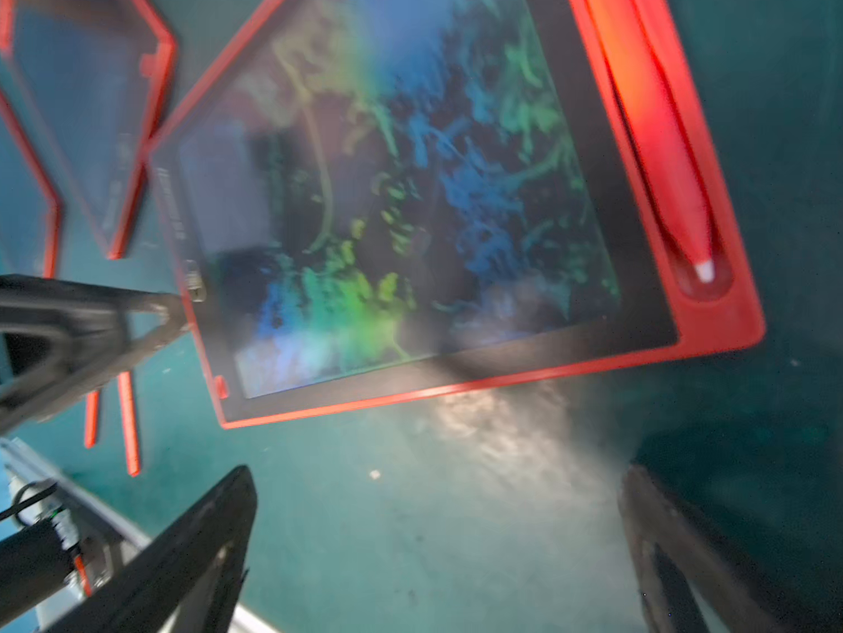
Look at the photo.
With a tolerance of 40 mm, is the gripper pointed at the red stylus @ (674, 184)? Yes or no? no
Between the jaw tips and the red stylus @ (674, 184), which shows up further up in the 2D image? the red stylus @ (674, 184)
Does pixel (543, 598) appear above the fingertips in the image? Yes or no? no
